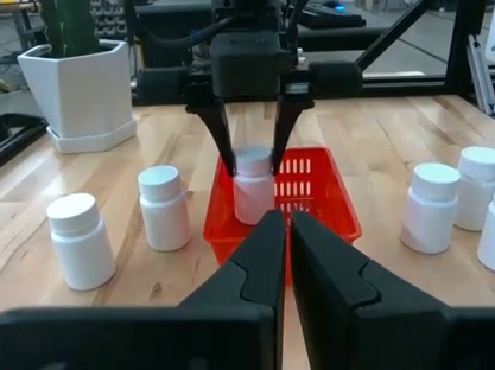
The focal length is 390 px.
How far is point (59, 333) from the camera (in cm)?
3.5
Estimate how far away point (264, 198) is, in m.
0.303
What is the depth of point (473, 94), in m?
0.582
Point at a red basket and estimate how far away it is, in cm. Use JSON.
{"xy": [311, 191], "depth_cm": 35.7}
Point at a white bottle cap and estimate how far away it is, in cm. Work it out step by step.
Pixel: (482, 160)
Edges: (478, 180), (485, 147)
Span in the image = sqrt((485 - 478)**2 + (180 - 147)**2) = 34 px
Physical span ~ 2.5 cm
Depth = focal length * physical span / span in the image = 390 * 2.5 / 34 = 28.7 cm
